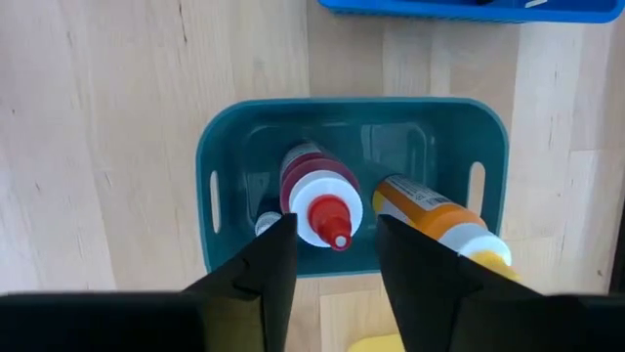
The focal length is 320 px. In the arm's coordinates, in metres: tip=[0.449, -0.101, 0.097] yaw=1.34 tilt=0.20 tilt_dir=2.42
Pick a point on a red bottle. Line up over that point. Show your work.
Red bottle: at (317, 203)
Going straight down, the gripper lands at: (342, 228)
Offset right in the image ≈ -0.008 m
Offset up in the image ≈ 0.007 m
Image right, in the arm's axes = (cos(yaw), sin(yaw)) = (cos(1.34), sin(1.34)) = (0.229, 0.973)
Image up, in the arm's axes = (-sin(yaw), cos(yaw)) = (-0.973, 0.229)
Move = offset right × image right + offset up × image up = -0.008 × (0.229, 0.973) + 0.007 × (-0.973, 0.229) = (-0.009, -0.006) m
Target = tip + move = (0.449, -0.101) + (-0.009, -0.006) = (0.440, -0.107) m
Length of the move = √((-0.009)² + (-0.006)²) = 0.011 m
Lined up to begin with (within 0.02 m)? 0.011 < 0.02, so yes
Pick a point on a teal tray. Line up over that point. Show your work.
Teal tray: at (224, 155)
Going straight down, the gripper lands at: (342, 228)
Offset right in the image ≈ -0.053 m
Offset up in the image ≈ 0.015 m
Image right, in the arm's axes = (cos(yaw), sin(yaw)) = (cos(1.34), sin(1.34)) = (0.229, 0.973)
Image up, in the arm's axes = (-sin(yaw), cos(yaw)) = (-0.973, 0.229)
Move = offset right × image right + offset up × image up = -0.053 × (0.229, 0.973) + 0.015 × (-0.973, 0.229) = (-0.027, -0.048) m
Target = tip + move = (0.449, -0.101) + (-0.027, -0.048) = (0.422, -0.149) m
Length of the move = √((-0.027)² + (-0.048)²) = 0.055 m
Lined up to begin with (within 0.02 m)? 0.055 ≥ 0.02, so no
